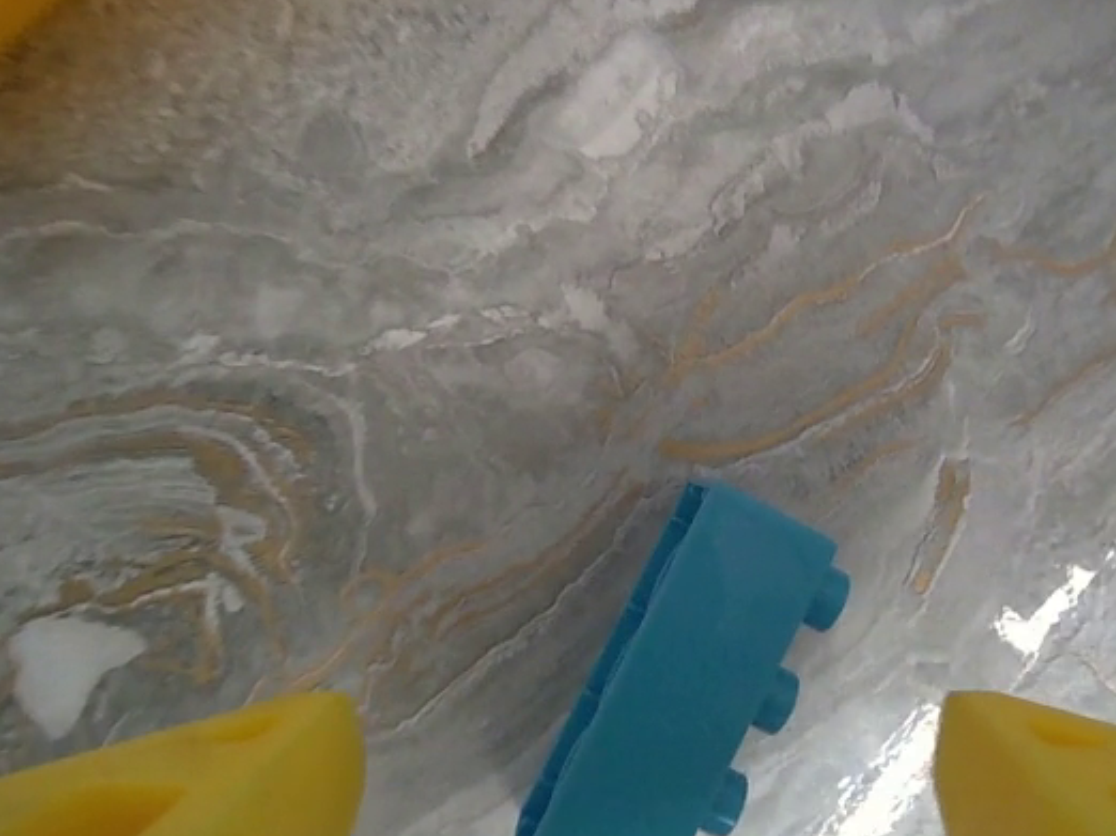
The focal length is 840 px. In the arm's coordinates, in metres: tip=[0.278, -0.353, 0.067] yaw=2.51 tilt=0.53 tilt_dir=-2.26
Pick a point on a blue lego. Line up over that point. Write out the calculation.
Blue lego: pixel (689, 674)
Where the gripper would land: (642, 702)
Gap right in the picture ~ 0.006 m
Gap up in the picture ~ 0.003 m
Picture right, in the arm's axes = (cos(yaw), sin(yaw)) = (cos(2.51), sin(2.51)) = (-0.807, 0.590)
Picture up, in the arm's axes = (-sin(yaw), cos(yaw)) = (-0.590, -0.807)
Move = gap right * picture right + gap up * picture up = 0.006 * (-0.807, 0.590) + 0.003 * (-0.590, -0.807) = (-0.007, 0.001) m
Target = tip + move = (0.278, -0.353) + (-0.007, 0.001) = (0.271, -0.352) m
Length of the move = sqrt((-0.007)**2 + 0.001**2) = 0.007 m
Already lined up (within 0.02 m)? 0.007 < 0.02, so yes
